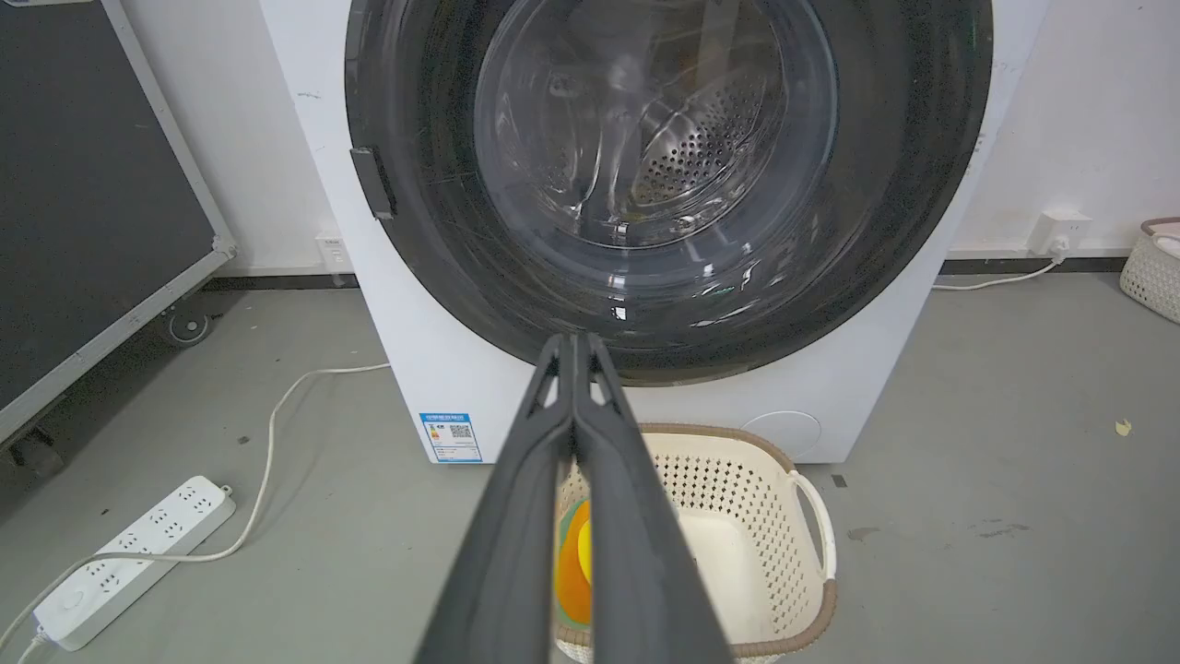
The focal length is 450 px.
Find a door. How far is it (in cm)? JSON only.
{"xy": [443, 249], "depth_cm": 42.3}
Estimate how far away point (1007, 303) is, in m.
0.945
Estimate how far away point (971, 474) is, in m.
0.639
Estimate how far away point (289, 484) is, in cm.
70.4
